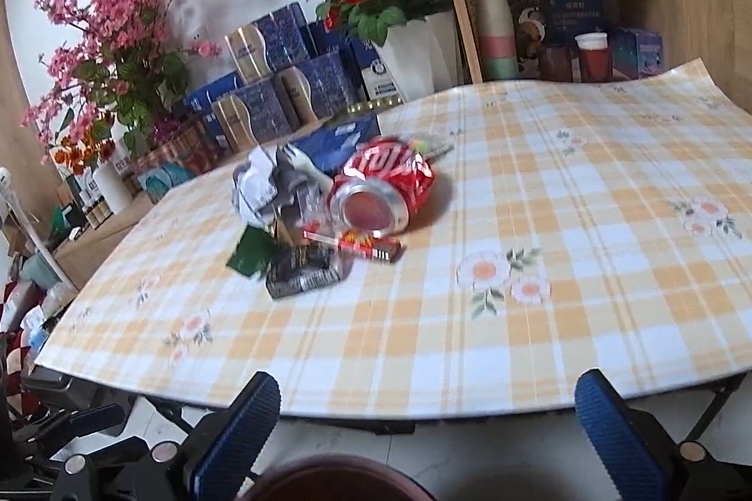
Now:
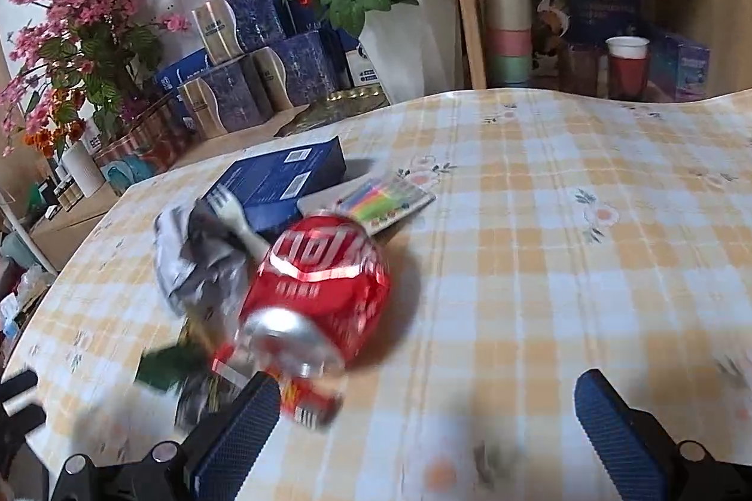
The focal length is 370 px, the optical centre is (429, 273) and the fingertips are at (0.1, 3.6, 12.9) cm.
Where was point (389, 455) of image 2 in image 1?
[445, 268]
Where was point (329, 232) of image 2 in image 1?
[389, 146]
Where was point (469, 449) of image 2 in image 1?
[502, 254]
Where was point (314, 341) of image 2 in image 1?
[391, 197]
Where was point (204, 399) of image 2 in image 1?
[294, 260]
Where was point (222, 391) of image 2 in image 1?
[310, 251]
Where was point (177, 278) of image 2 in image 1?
[261, 201]
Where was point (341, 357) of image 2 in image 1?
[407, 213]
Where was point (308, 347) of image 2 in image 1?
[387, 200]
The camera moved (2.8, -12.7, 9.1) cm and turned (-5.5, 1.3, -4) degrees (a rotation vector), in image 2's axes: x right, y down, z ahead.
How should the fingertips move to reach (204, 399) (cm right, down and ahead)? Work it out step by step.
In image 1: (294, 260)
Lens distortion: too large to triangulate
Depth ~ 19.6 cm
Right of the camera ~ -14.5 cm
Down from the camera ~ 8.1 cm
Offset = (right, down, depth) - fingertips = (-14.5, 8.1, 19.6) - (0.1, 3.6, 12.9) = (-14.6, 4.5, 6.7) cm
Between the fingers? no
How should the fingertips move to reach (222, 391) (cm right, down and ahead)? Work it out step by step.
In image 1: (310, 251)
Lens distortion: too large to triangulate
Depth ~ 19.8 cm
Right of the camera ~ -13.0 cm
Down from the camera ~ 7.5 cm
Offset = (right, down, depth) - fingertips = (-13.0, 7.5, 19.8) - (0.1, 3.6, 12.9) = (-13.1, 3.9, 6.9) cm
Between the fingers? no
